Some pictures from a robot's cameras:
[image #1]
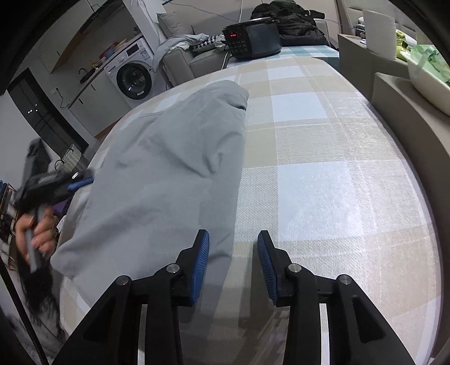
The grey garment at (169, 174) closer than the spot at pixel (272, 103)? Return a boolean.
true
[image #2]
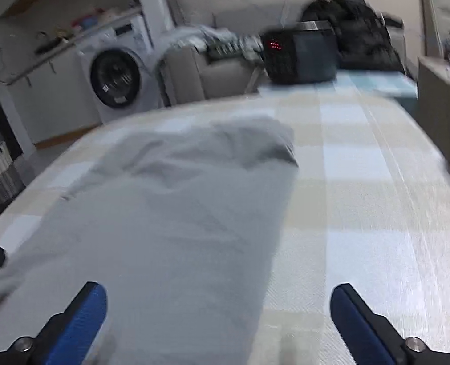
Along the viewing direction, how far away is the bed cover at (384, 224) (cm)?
20 cm
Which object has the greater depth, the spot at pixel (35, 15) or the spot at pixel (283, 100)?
the spot at pixel (35, 15)
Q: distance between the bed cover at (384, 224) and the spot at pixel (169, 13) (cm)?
216 cm
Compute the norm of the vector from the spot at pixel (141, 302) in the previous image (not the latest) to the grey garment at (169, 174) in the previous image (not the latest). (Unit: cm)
15 cm
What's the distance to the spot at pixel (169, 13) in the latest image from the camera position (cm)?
180 cm
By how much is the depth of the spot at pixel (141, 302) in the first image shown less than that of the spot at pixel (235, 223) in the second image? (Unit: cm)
17 cm
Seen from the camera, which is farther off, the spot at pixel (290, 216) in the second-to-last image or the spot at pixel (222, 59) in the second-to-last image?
the spot at pixel (222, 59) in the second-to-last image
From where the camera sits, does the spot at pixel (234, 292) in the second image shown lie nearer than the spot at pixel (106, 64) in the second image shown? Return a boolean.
true
